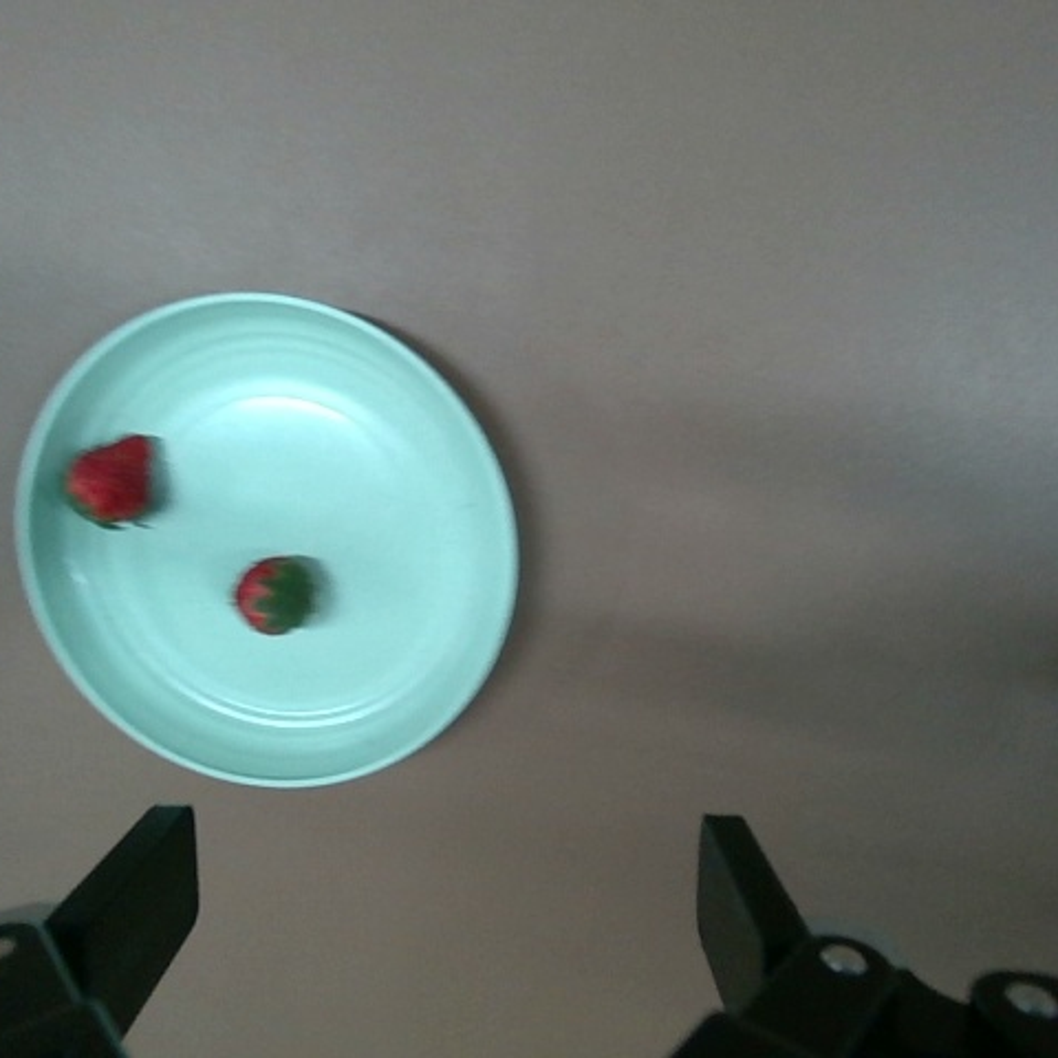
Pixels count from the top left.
Prompt: Width of the pale green plate at <433, 397> please.
A) 4.7 inches
B) 7.9 inches
C) 2.9 inches
D) 1.7 inches
Response: B

